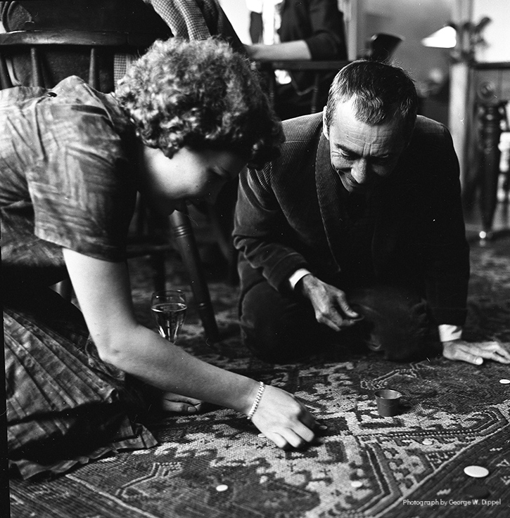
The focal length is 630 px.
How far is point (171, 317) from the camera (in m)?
1.465
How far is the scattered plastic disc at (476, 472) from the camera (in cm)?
98.7
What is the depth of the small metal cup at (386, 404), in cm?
119.8
